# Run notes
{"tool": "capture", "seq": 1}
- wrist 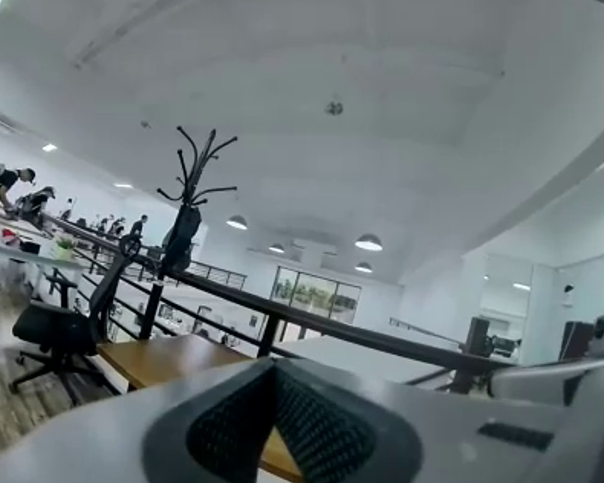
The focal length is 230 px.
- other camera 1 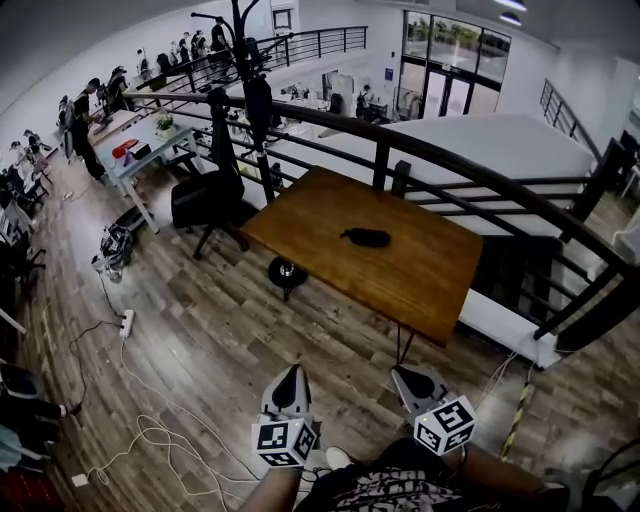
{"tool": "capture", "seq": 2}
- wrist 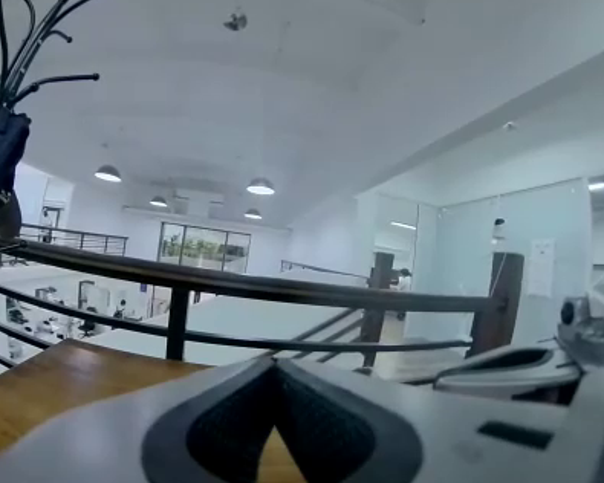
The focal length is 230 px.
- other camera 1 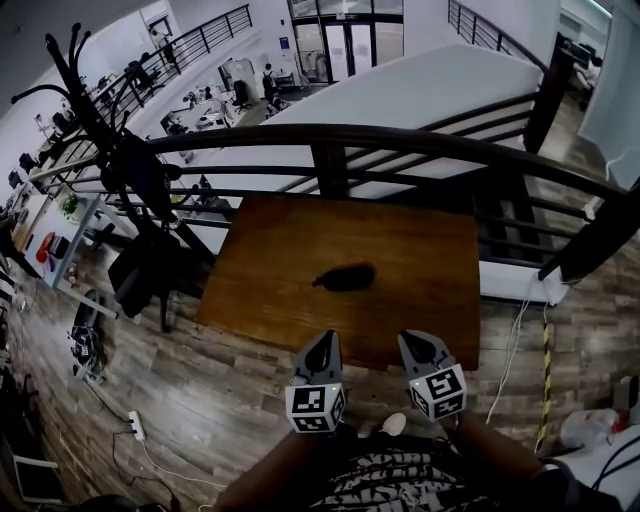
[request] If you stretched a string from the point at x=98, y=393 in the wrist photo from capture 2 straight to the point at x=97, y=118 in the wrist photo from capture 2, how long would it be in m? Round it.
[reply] 5.5 meters.
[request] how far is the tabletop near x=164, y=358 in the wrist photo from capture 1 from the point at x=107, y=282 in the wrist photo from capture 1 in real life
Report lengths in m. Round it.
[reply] 0.8 meters.
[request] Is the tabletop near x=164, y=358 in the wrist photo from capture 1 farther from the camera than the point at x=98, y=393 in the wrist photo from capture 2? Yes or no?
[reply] Yes.
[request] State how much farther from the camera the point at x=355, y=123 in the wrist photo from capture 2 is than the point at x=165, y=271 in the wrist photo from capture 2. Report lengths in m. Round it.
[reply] 2.7 meters.
